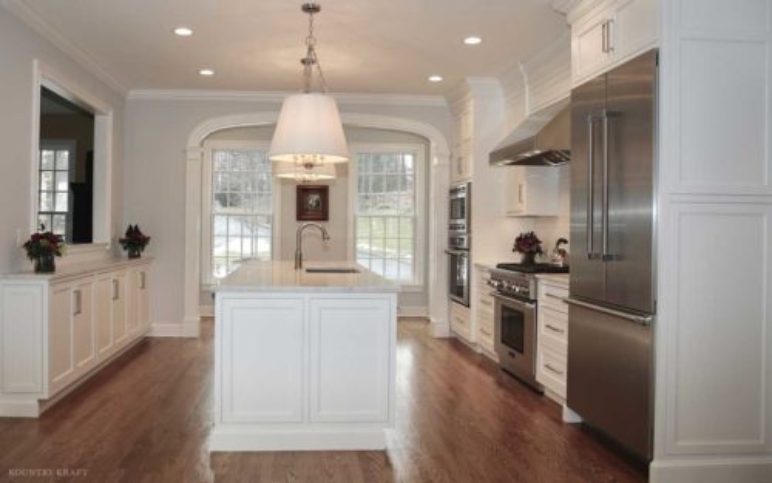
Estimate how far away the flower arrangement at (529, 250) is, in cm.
578.9
